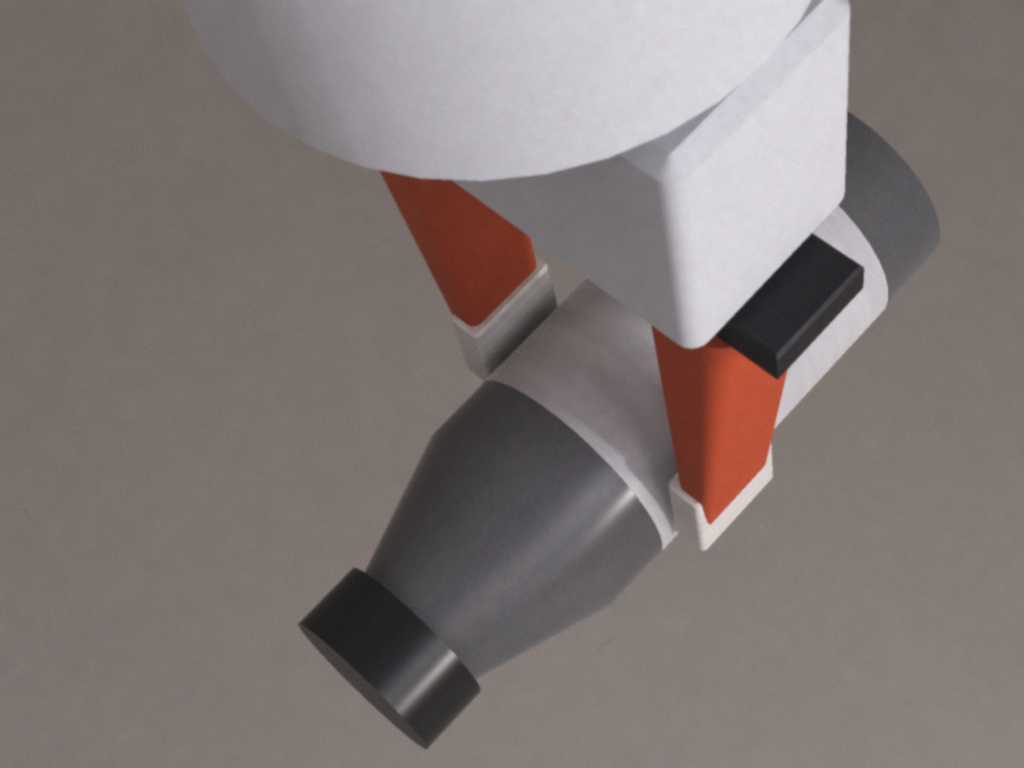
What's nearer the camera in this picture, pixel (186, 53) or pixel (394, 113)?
pixel (394, 113)
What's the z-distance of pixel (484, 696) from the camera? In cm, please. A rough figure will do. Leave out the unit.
72
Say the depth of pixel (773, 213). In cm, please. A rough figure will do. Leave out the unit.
21
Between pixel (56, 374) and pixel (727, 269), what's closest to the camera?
pixel (727, 269)
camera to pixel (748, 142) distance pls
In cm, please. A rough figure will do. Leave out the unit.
19
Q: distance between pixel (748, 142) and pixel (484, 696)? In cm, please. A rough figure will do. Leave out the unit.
55
